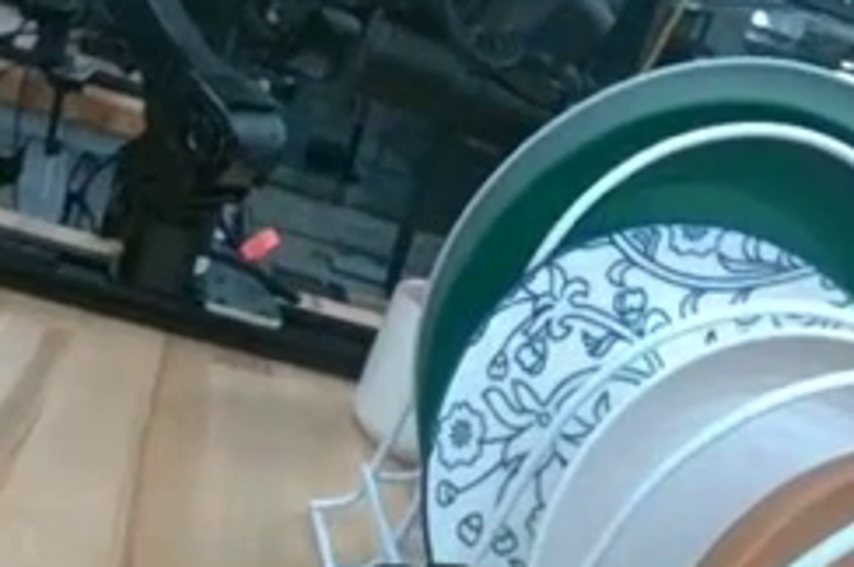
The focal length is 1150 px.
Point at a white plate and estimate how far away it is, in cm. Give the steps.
Location: (656, 274)
Edge pixels: (424, 508), (751, 239)
Span in pixels = √((751 - 424)² + (508 - 239)²) = 423 px
Real span ≈ 17.0 cm
Depth = focal length × real span / span in pixels = 1150 × 17.0 / 423 = 46.2 cm
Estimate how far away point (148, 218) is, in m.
0.730
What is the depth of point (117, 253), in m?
0.774
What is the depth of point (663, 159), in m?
0.441
